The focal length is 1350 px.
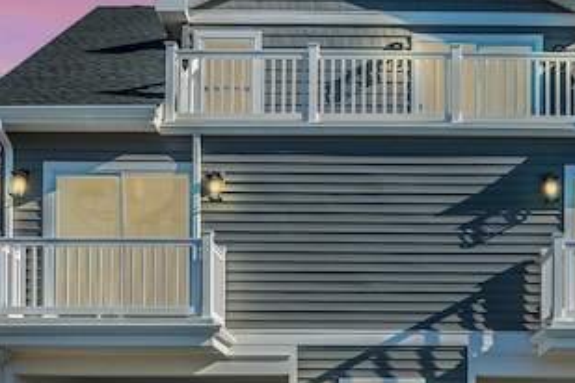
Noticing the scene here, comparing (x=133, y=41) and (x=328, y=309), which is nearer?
(x=328, y=309)

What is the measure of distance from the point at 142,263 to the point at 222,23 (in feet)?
12.1

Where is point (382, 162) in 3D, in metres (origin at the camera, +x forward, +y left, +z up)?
(16.69, -1.17, 0.36)

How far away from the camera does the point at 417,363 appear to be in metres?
16.3

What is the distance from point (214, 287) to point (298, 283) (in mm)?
1147

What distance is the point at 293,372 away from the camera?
1636cm

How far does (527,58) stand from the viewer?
1651 cm

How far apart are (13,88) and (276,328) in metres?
4.55

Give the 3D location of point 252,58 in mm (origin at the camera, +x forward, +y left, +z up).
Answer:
(16713, 427, 1626)

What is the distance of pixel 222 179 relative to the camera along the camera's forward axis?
54.9ft

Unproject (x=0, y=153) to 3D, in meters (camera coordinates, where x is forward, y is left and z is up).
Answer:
(17.33, 3.59, 0.47)

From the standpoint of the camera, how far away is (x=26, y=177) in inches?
667

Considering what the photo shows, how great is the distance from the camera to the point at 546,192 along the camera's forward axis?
1645 cm

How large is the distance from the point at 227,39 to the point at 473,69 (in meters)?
3.25

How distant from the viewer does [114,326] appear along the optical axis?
15.4 m

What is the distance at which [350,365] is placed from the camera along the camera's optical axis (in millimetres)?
16335

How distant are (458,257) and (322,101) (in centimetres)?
259

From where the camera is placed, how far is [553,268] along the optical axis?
50.8ft

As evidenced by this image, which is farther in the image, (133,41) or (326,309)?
(133,41)

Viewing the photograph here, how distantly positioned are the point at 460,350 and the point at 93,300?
4442 mm
